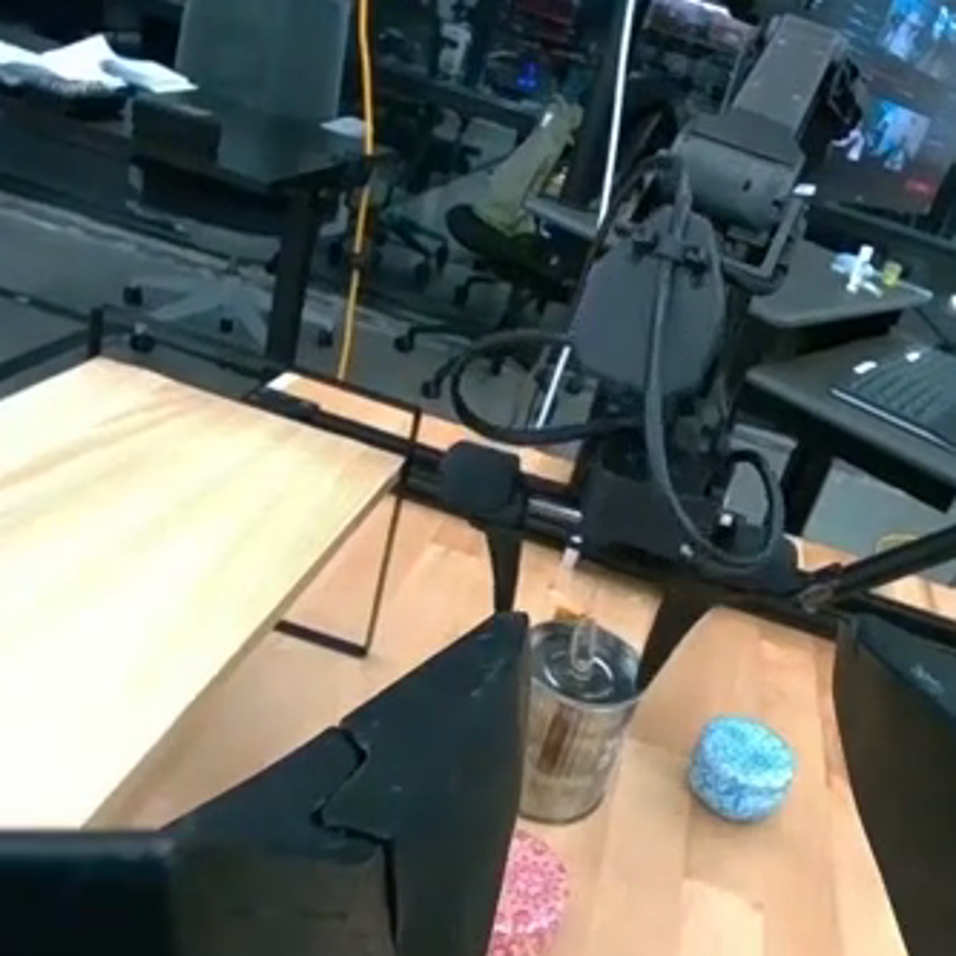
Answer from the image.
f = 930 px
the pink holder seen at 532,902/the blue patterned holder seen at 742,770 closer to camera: pink holder
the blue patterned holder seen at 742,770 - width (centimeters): 5.8
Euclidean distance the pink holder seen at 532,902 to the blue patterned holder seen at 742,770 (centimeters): 17.5
